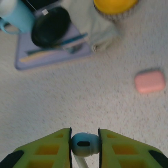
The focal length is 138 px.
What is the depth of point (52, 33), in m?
0.442
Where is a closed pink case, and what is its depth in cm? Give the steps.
Location: (149, 81)
Opposite edges: (147, 71), (152, 92)
Size in the image = √((152 − 147)² + (92 − 71)²) = 22 px
Real size ≈ 4.5 cm
Distance from the camera = focal length × real size ÷ size in the image = 138 × 4.5 ÷ 22 = 28.2 cm
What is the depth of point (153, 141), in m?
0.276
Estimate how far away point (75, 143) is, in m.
0.080
